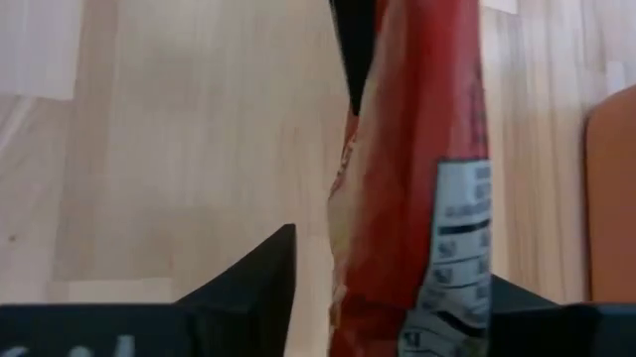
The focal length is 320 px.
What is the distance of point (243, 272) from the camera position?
7.0 cm

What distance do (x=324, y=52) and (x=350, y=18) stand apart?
0.336ft

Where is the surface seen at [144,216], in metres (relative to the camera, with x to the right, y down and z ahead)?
(-0.079, 0.017, 0.148)

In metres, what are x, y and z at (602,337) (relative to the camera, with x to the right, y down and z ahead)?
(0.033, 0.018, 0.037)

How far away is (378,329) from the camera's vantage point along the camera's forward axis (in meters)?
0.062

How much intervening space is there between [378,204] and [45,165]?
5.95 inches

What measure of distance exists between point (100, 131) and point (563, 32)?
1.103ft

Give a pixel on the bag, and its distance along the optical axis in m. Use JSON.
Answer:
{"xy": [417, 198], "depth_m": 0.052}

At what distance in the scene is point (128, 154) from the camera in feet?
0.487

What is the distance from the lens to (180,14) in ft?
0.534

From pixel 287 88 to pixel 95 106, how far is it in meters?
0.093

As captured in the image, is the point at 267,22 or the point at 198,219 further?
the point at 267,22

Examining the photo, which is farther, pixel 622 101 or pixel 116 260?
pixel 622 101

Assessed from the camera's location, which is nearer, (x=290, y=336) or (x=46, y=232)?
(x=46, y=232)

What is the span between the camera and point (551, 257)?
229 millimetres

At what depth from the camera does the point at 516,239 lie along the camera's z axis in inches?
8.67

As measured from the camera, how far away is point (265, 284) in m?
0.066

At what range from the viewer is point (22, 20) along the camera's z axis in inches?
5.54
